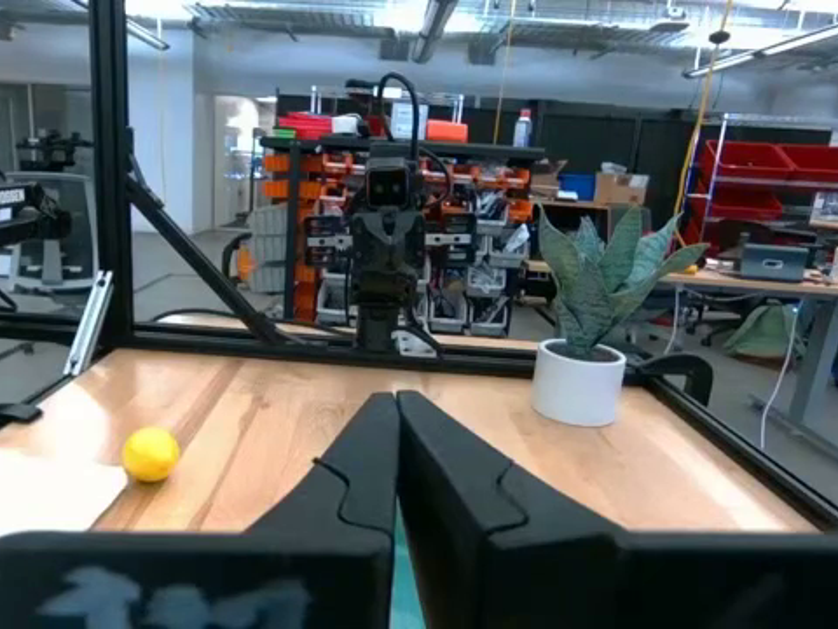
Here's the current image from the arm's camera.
Question: If you kept only the pixel columns with index above width / 2, would the lemon still be visible?
Answer: No.

Question: In normalised coordinates running from -1 at the right edge to +1 at the left edge, is the lemon's horizontal coordinate positive or negative?
Answer: Positive.

